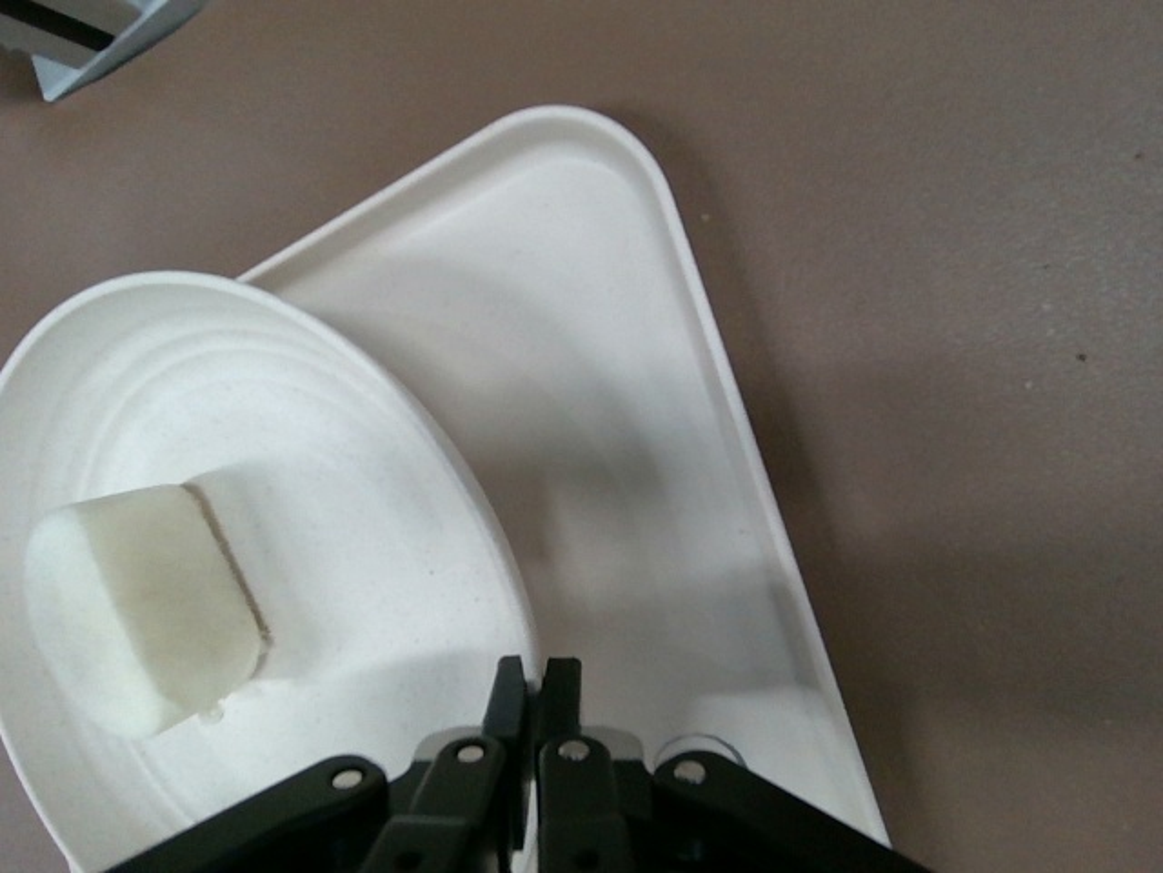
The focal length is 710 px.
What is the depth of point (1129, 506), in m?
0.13
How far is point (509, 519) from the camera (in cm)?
18.6
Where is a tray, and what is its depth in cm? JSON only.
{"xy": [626, 421], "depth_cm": 17.1}
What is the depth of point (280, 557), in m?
0.19
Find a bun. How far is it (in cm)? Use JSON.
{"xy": [144, 610], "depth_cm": 16.8}
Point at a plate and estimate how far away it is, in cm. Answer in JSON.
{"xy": [346, 455], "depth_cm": 17.2}
